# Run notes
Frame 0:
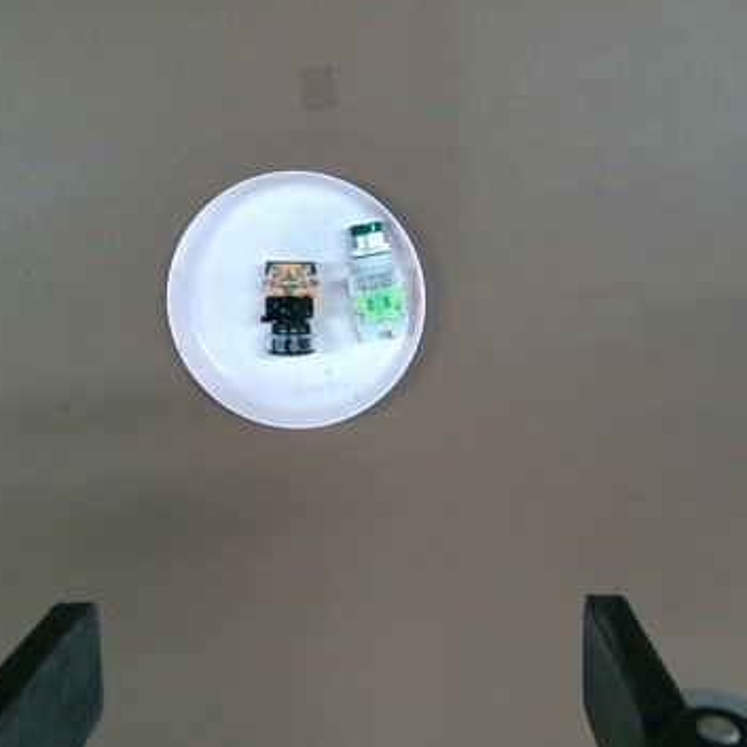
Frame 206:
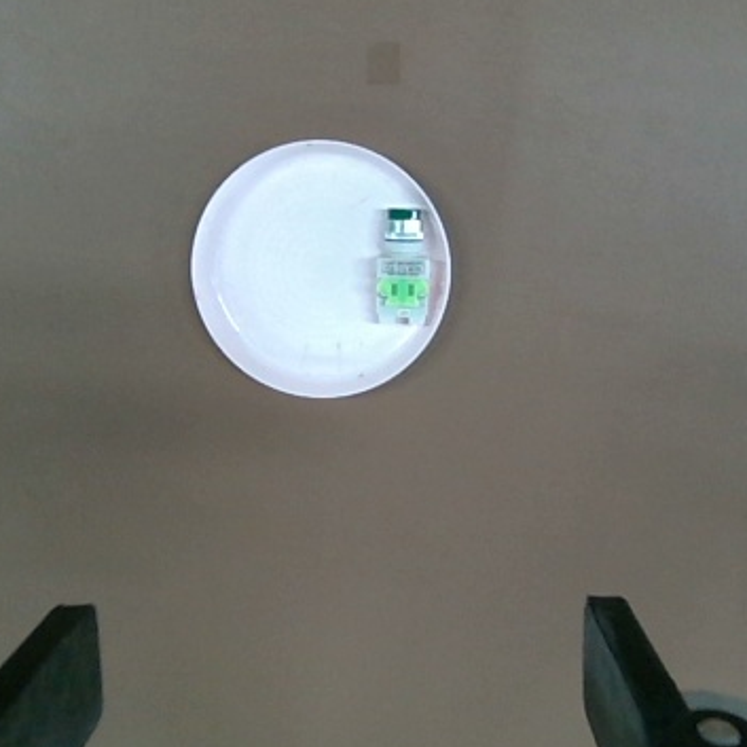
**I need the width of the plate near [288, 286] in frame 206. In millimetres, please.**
187 millimetres

